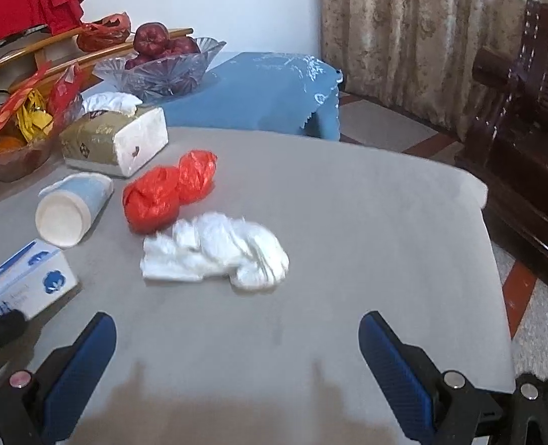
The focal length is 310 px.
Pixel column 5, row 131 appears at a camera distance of 30.2 centimeters.
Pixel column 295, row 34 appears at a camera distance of 200.6 centimeters.
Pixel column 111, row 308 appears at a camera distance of 18.5 centimeters.
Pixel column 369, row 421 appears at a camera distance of 13.3 centimeters.
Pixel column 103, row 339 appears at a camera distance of 9.3 centimeters.
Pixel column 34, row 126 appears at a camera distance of 32.3 centimeters.
